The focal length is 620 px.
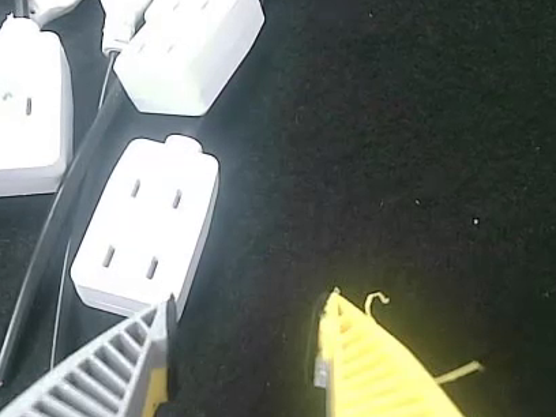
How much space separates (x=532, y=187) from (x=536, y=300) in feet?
0.131

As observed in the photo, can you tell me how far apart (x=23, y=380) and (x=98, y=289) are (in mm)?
35

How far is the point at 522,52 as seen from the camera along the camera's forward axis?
23.9cm

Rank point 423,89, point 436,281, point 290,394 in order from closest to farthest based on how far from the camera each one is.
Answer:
point 290,394 → point 436,281 → point 423,89

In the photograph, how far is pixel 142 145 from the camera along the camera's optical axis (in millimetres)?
176

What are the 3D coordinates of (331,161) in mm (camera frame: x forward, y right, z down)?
(206, 18, -15)

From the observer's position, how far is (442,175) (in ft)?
0.683

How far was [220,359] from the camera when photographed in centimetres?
17.0

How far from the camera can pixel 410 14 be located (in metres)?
0.242

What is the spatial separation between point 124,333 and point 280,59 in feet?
0.452

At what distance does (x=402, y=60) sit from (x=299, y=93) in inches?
1.64

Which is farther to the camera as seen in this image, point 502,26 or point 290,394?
point 502,26

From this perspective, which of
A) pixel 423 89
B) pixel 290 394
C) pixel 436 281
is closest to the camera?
pixel 290 394

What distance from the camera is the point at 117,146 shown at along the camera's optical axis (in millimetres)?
196

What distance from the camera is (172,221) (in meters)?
0.162

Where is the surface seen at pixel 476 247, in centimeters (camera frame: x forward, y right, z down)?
(19.6, 6.1, 1.2)

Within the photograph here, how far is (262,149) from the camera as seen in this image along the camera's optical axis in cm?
20.5

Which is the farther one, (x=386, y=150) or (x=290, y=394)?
(x=386, y=150)

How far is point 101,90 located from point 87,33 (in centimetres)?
2.7

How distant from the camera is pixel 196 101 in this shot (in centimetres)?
18.7

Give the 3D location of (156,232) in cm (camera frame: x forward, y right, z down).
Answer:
(16.0, -3.2, 0.6)

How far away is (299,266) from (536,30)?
13.7 centimetres

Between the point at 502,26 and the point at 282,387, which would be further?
the point at 502,26
